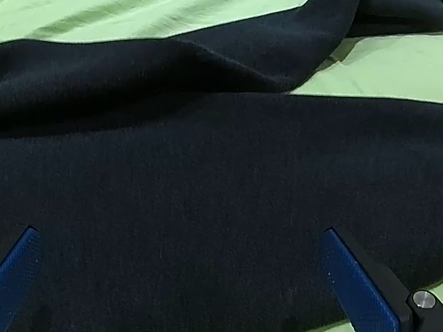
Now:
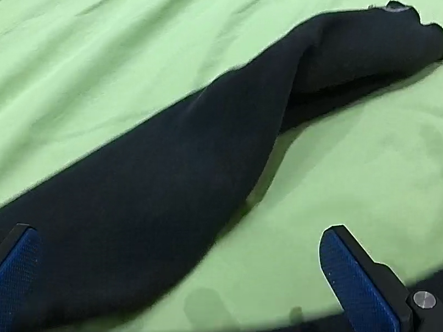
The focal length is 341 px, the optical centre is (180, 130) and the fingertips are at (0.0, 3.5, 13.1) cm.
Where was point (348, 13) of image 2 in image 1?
out of view
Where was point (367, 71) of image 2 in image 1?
[404, 12]
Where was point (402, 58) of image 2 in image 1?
[428, 13]
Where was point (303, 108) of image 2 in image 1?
[362, 27]
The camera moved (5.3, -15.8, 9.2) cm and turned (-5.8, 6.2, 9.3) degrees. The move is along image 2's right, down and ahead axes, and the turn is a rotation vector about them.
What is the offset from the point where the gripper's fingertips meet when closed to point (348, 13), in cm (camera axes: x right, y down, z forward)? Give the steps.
In image 1: out of view, so can't triangulate
Estimated depth ≈ 24.2 cm
Right of the camera ≈ 13.6 cm
Down from the camera ≈ -9.5 cm
From the fingertips = (right, down, depth) − fingertips = (13.6, -9.5, 24.2) − (0.0, 3.5, 13.1) = (13.6, -13.0, 11.1) cm
Between the fingers? no
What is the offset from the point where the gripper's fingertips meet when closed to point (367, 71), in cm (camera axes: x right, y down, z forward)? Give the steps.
In image 1: (404, 12)
Lens distortion: too large to triangulate
Estimated depth ≈ 23.0 cm
Right of the camera ≈ 14.3 cm
Down from the camera ≈ -4.5 cm
From the fingertips = (right, down, depth) − fingertips = (14.3, -4.5, 23.0) − (0.0, 3.5, 13.1) = (14.3, -8.0, 9.9) cm
Between the fingers? no
